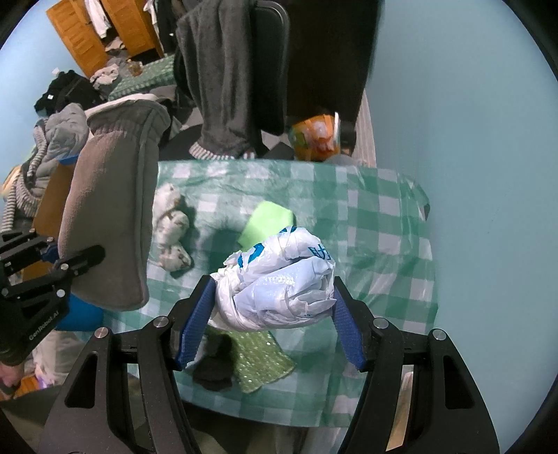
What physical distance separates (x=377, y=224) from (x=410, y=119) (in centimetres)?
28.5

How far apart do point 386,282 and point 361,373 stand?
12.5 centimetres

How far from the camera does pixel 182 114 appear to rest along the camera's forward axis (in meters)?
1.377

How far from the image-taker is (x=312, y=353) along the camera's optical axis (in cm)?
22.8

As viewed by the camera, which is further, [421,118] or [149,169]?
[421,118]

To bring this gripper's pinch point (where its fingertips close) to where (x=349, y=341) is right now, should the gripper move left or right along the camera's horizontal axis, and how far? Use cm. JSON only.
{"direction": "right", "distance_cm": 3.1}

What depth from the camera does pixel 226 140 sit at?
61.0cm

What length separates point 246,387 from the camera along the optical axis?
0.700ft

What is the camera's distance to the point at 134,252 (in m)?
0.172

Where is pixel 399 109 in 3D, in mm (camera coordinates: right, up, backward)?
(324, 291, -408)

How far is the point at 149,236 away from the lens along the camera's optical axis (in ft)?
0.615

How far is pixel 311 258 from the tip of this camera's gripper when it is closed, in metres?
0.041

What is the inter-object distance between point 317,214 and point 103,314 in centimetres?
40.3

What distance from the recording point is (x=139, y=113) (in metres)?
0.150

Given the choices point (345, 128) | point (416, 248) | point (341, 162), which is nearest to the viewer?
point (416, 248)

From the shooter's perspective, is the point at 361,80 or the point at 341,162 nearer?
the point at 341,162

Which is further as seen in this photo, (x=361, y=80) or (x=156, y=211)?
(x=361, y=80)

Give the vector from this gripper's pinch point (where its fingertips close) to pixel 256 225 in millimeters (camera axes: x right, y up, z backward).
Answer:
(-19, 37, -167)

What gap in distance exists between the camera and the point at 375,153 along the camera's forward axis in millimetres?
649

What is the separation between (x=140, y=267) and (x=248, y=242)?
14.8 centimetres

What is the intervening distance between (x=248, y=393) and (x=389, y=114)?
713 mm

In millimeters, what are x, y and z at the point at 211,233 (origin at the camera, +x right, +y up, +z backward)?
(-84, -10, -303)

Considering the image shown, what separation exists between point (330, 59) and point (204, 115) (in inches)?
23.48

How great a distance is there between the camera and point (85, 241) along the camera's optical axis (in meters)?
0.131

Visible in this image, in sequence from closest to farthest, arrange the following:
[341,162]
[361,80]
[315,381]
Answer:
[315,381] → [341,162] → [361,80]

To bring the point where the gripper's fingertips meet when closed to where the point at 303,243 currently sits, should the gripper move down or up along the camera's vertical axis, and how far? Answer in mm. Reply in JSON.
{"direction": "up", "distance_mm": 28}

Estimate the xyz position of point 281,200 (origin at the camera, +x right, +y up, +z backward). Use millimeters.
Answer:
(17, 37, -307)
